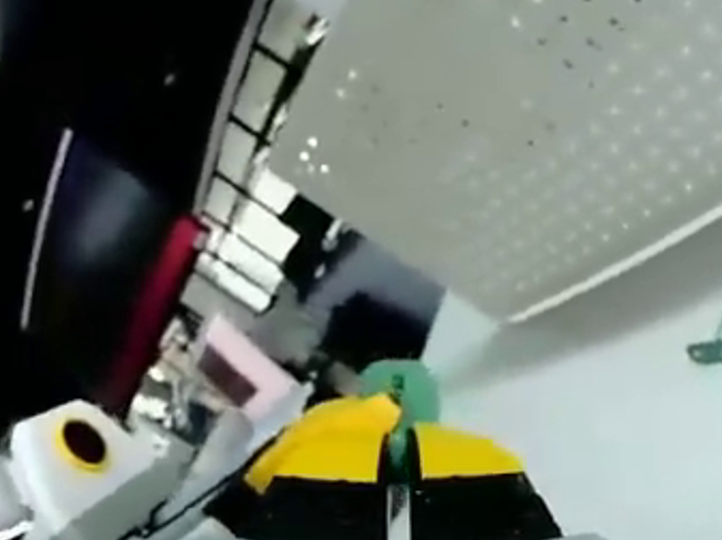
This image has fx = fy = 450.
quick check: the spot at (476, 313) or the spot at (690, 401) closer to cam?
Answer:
The spot at (690, 401).
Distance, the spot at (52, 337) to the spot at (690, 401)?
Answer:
~115.0 centimetres.
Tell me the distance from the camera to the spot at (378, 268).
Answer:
~267.6 centimetres.
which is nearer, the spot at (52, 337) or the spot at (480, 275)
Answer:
The spot at (480, 275).
